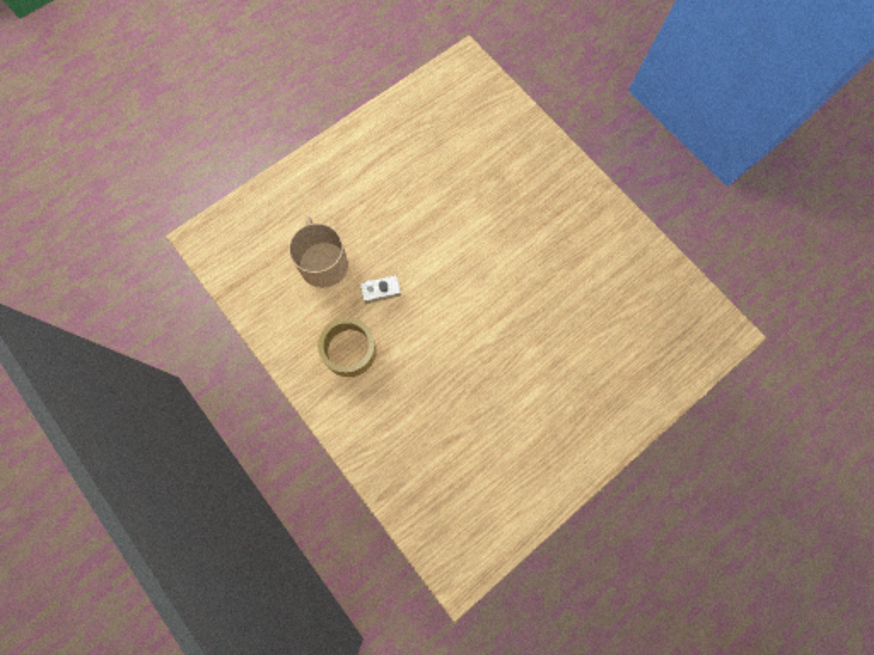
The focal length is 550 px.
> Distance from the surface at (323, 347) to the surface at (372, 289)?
13.6 centimeters
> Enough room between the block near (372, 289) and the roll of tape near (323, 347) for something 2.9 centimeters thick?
yes
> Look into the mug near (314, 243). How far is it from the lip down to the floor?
7.7 centimeters
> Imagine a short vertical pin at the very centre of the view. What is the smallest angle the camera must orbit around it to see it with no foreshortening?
75 degrees
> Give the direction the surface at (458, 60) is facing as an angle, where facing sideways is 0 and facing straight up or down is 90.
90 degrees
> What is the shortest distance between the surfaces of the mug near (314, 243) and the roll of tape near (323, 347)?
7.8 centimeters
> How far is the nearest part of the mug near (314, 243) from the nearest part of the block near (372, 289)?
3.7 centimeters
